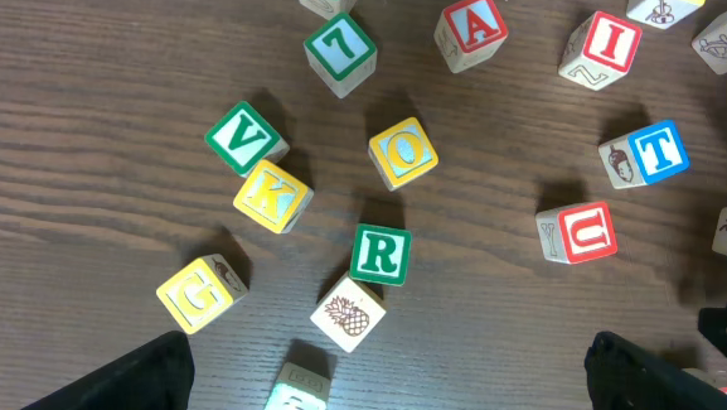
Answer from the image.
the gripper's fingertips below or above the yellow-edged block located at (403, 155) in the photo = below
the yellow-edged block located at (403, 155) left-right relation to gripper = right
